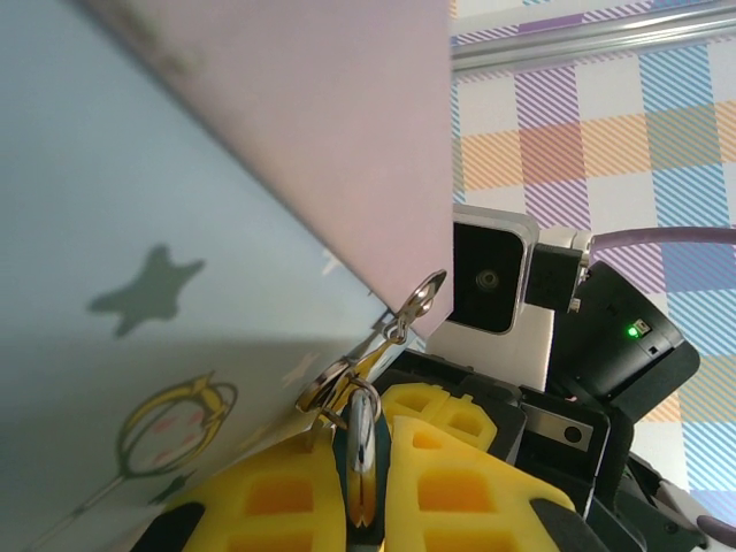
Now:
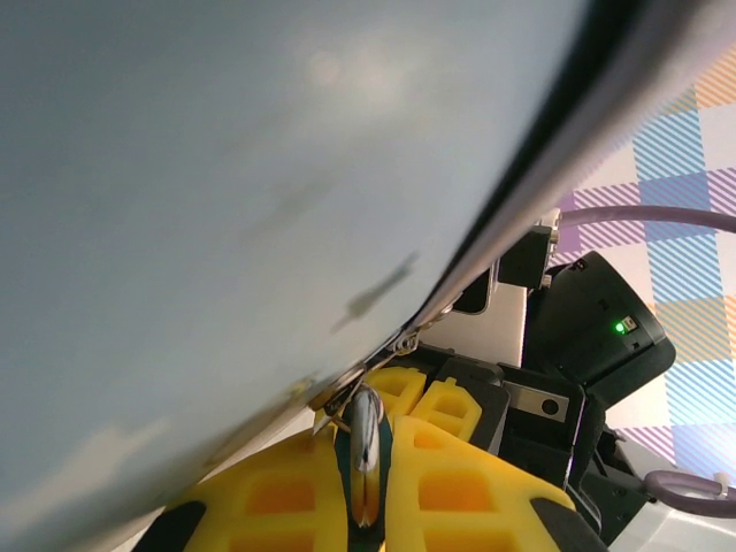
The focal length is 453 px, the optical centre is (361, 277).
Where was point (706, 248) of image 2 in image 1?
[730, 304]
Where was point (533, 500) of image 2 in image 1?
on the gripper
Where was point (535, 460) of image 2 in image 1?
hidden
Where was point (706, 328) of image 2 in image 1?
[730, 387]
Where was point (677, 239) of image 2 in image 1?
[699, 292]
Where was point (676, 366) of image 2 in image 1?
[696, 425]
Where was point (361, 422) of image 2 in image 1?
moved
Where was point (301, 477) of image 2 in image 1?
on the gripper
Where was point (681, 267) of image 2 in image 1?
[702, 321]
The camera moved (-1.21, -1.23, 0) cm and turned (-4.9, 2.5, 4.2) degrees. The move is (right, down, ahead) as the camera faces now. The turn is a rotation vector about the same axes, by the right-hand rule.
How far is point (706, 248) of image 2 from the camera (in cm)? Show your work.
Match in image 1: (730, 304)
Lens distortion: small
Without the rotation = (730, 304) rotated by (4.9, -2.5, -4.2) degrees = (698, 239)
Disparity in y = 239 - 248 = -9 px, too small to triangulate
Estimated depth ~ 62.5 cm
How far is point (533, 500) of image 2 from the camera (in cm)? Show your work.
Match in image 1: it moves with the camera, so can't triangulate
Estimated depth ~ 6.1 cm
